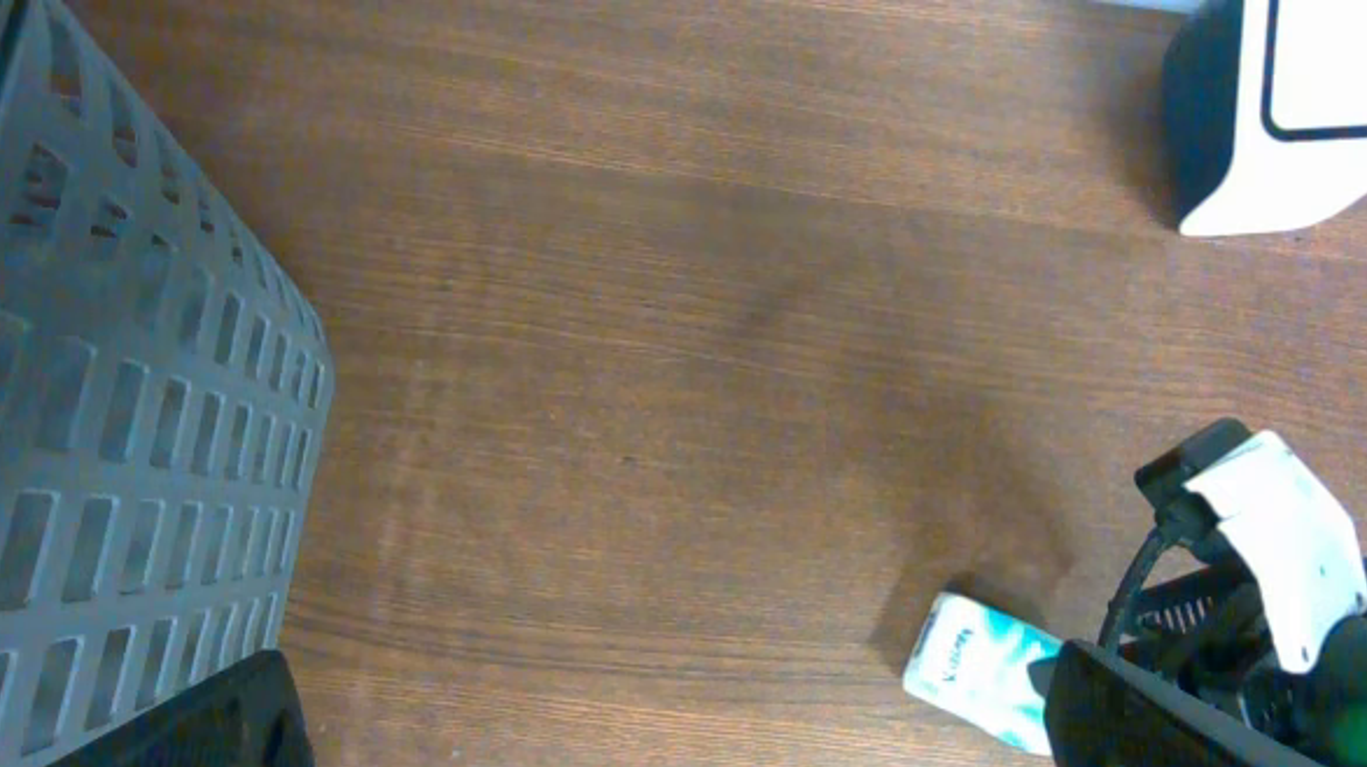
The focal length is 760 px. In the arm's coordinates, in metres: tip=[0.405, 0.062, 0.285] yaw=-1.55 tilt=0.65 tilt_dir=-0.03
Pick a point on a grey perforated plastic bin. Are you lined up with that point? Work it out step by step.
Grey perforated plastic bin: pixel (134, 369)
Spot straight below the gripper: (652, 598)
Error right in the picture ≈ -0.151 m
Error up in the picture ≈ 0.067 m
Picture right, in the arm's axes = (cos(yaw), sin(yaw)) = (cos(-1.55), sin(-1.55)) = (0.021, -1.000)
Picture up, in the arm's axes = (-sin(yaw), cos(yaw)) = (1.000, 0.021)
Move = error right * picture right + error up * picture up = -0.151 * (0.021, -1.000) + 0.067 * (1.000, 0.021) = (0.064, 0.152) m
New position = tip + move = (0.405, 0.062) + (0.064, 0.152) = (0.469, 0.214) m
Distance to move = sqrt(0.064^2 + 0.152^2) = 0.165 m
Lined up (within 0.02 m)? 0.165 >= 0.02, so no
